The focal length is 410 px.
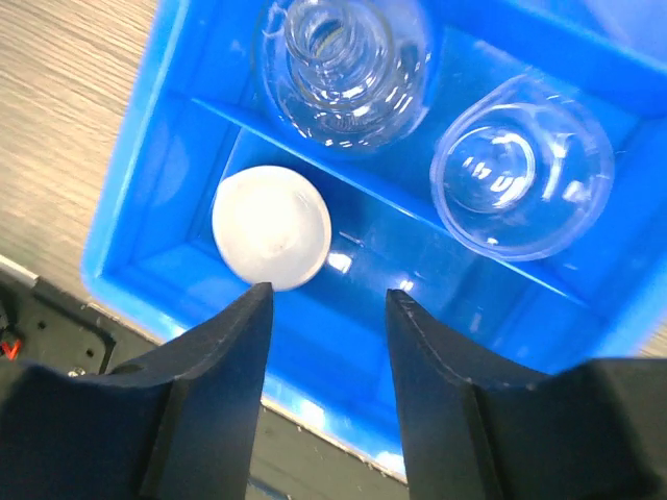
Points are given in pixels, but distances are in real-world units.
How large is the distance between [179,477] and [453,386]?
0.049m

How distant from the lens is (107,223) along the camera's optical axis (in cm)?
16.5

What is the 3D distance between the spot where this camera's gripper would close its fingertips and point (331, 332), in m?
0.071

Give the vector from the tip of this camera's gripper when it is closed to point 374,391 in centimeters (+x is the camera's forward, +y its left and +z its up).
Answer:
(3.6, -2.1, -4.6)

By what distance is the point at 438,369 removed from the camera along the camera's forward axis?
7.6 cm

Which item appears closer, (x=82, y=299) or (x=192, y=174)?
(x=192, y=174)

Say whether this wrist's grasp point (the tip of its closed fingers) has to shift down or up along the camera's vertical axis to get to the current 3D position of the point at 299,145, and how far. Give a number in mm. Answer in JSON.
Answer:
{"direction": "up", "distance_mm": 62}

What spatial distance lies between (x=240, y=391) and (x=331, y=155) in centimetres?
10.6

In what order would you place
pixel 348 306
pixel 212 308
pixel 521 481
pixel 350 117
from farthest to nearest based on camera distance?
pixel 348 306
pixel 212 308
pixel 350 117
pixel 521 481

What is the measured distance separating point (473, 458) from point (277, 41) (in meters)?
0.157

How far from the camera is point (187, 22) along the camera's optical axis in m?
0.143

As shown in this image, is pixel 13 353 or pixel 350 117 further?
pixel 13 353

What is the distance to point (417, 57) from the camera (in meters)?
0.143

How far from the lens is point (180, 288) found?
190 mm

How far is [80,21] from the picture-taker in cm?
23.4

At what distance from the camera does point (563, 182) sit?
0.143 metres

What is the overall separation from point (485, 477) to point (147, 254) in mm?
178

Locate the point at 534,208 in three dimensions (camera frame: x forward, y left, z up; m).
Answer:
(0.149, -0.073, 0.015)

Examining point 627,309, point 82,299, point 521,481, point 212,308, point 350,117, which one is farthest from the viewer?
point 82,299

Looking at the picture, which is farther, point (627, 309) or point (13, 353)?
point (13, 353)

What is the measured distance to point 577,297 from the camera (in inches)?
6.18

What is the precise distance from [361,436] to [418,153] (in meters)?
0.137

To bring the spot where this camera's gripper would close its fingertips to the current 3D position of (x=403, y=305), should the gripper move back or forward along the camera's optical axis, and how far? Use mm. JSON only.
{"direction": "back", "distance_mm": 28}

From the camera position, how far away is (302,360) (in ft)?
0.610

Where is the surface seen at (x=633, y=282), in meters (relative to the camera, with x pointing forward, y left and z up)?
(0.136, -0.101, -0.011)

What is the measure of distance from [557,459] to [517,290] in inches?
7.46

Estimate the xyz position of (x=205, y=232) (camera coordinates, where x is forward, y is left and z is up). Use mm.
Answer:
(229, 72, 9)
